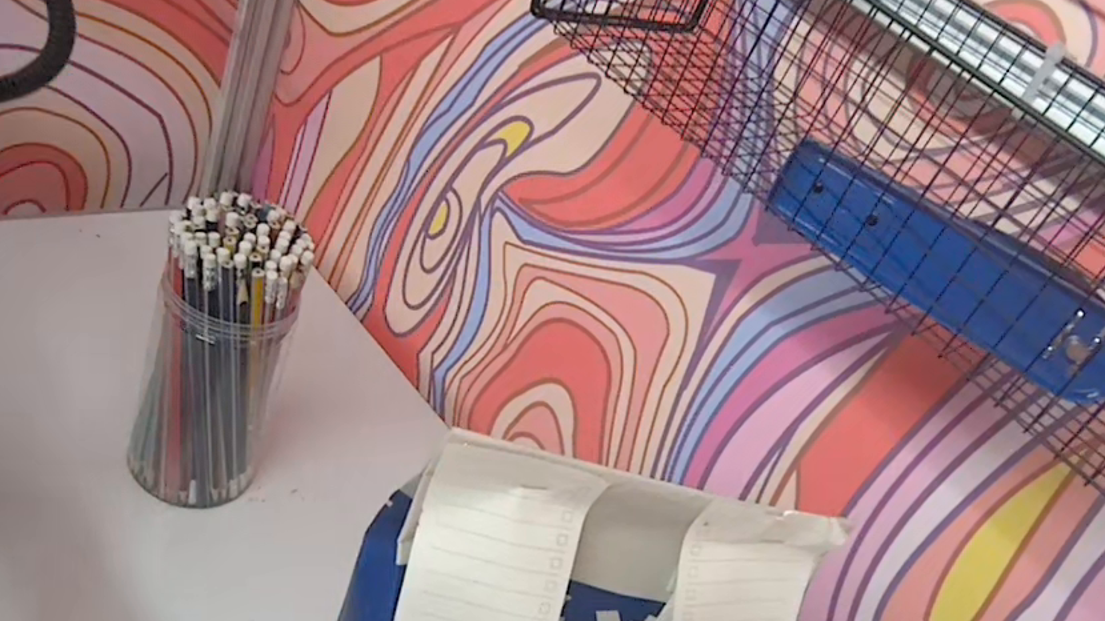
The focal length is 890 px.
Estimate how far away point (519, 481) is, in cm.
37.1
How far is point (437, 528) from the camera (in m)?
0.38
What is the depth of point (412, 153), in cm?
78.7
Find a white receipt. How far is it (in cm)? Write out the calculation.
Pixel: (505, 505)
Edges: (406, 569), (558, 619)
Size in pixels = sqrt((558 - 406)^2 + (619 - 569)^2) = 160 px
True size: about 6.9 cm
Depth = focal length * true size / size in pixels = 890 * 6.9 / 160 = 38.4 cm
